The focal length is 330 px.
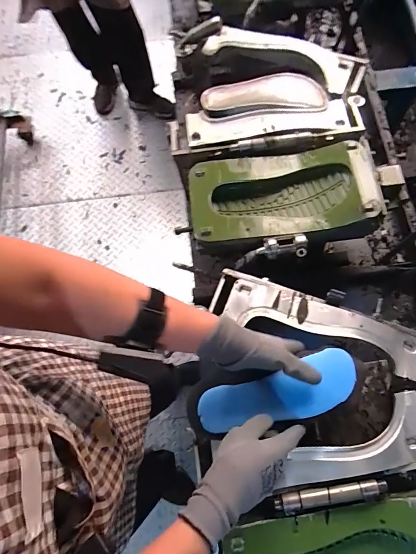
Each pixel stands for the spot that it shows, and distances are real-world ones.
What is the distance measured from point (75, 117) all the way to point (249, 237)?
5.401 ft

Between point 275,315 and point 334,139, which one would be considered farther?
point 334,139

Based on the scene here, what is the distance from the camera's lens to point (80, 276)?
0.360m

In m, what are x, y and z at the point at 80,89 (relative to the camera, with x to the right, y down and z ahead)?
(-0.632, -0.941, 1.922)

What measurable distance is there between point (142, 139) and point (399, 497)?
175.8 centimetres

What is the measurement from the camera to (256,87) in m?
0.690

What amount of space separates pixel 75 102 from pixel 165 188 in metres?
0.755

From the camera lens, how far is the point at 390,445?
1.419 ft

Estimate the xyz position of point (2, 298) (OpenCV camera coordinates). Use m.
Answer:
(-0.176, 0.022, 0.314)

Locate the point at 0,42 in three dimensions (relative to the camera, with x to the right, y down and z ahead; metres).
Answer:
(-1.062, -1.206, 2.045)

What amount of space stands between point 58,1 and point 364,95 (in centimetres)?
123.7

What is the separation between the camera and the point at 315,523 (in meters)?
0.418

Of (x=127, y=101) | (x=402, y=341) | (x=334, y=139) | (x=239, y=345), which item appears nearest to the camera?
(x=239, y=345)

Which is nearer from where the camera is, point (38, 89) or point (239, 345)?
point (239, 345)

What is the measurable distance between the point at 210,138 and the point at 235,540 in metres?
0.677

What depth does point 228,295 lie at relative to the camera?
57.2 cm

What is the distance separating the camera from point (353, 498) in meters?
0.411

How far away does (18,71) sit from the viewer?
2016mm

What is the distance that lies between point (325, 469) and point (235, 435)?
0.162 metres

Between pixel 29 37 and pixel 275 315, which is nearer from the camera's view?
pixel 275 315

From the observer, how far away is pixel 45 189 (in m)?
1.743

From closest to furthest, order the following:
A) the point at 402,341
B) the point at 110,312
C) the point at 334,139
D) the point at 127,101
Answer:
the point at 110,312, the point at 402,341, the point at 334,139, the point at 127,101

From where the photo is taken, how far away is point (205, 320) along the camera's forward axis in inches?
16.10
